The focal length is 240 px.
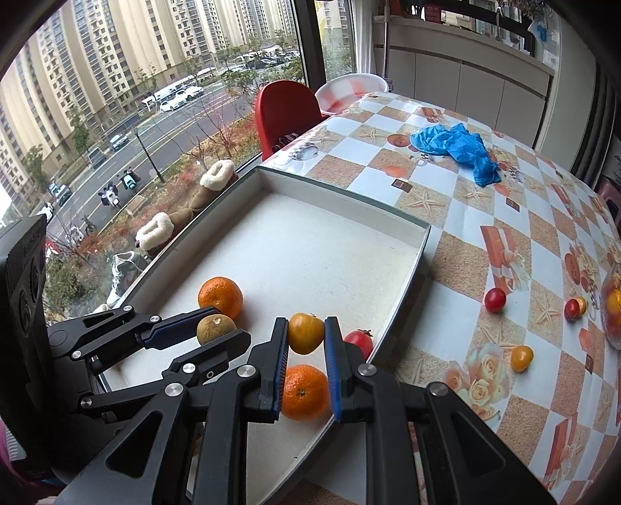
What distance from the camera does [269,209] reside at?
0.270m

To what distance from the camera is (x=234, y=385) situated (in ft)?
0.235

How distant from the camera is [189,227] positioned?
0.229 metres

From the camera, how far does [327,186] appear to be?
0.766ft

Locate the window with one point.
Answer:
(136,128)

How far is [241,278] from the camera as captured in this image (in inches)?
8.71

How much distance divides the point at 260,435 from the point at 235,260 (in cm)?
16.4

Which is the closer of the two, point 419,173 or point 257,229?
point 257,229

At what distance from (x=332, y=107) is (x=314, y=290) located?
126.5 centimetres

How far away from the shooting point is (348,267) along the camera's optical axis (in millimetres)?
214

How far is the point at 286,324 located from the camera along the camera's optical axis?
116 mm

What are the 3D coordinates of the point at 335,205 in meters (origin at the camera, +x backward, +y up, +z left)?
(-0.247, 0.064, -0.032)

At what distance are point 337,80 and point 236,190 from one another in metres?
1.203

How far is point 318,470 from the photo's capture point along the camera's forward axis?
0.126m

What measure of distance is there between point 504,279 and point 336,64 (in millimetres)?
1635

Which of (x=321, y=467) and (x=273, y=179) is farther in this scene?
(x=273, y=179)

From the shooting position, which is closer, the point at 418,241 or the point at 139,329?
the point at 139,329

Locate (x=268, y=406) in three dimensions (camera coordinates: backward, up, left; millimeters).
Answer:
(-67, -45, 12)
